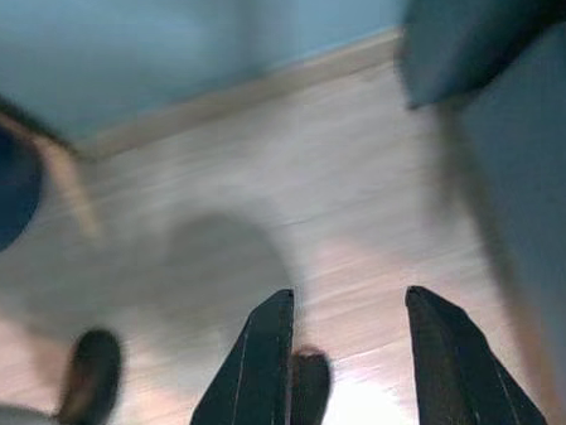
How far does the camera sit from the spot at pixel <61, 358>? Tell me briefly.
I'd say 667 millimetres.
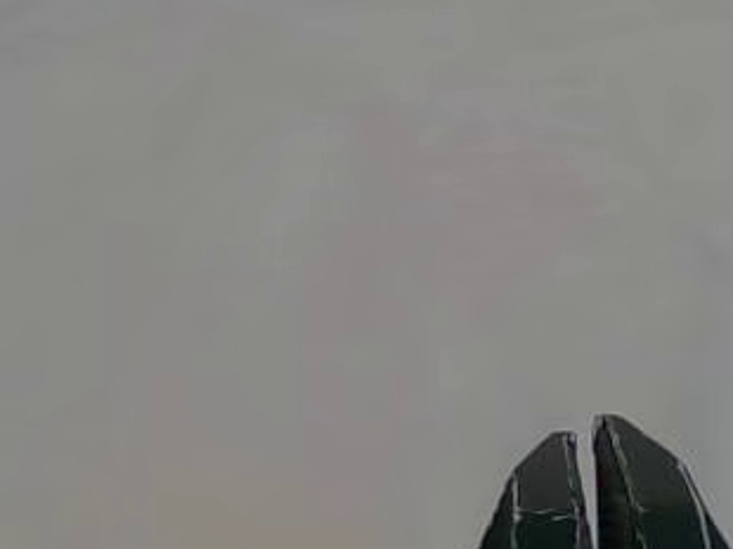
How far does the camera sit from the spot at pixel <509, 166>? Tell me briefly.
I'd say 356 millimetres.
